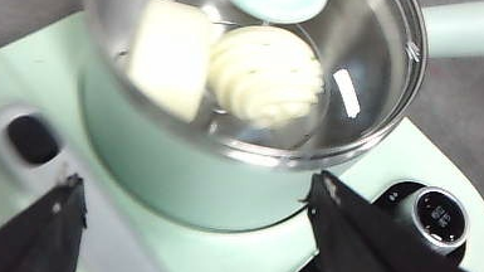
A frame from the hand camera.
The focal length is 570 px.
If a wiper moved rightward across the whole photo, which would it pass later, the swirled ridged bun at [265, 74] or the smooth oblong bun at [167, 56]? the swirled ridged bun
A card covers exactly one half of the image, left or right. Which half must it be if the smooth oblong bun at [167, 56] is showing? right
